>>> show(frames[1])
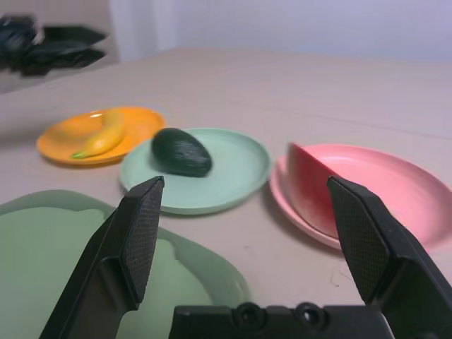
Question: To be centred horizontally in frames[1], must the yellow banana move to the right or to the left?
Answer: right

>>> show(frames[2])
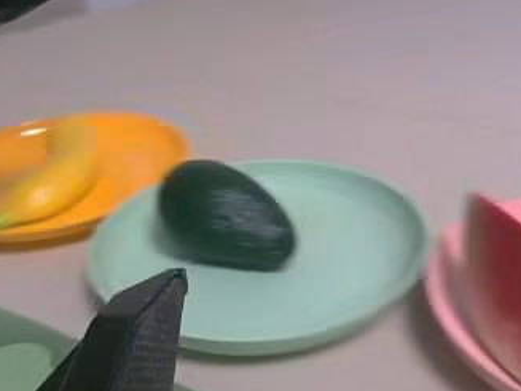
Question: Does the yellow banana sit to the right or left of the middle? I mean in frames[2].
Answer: left

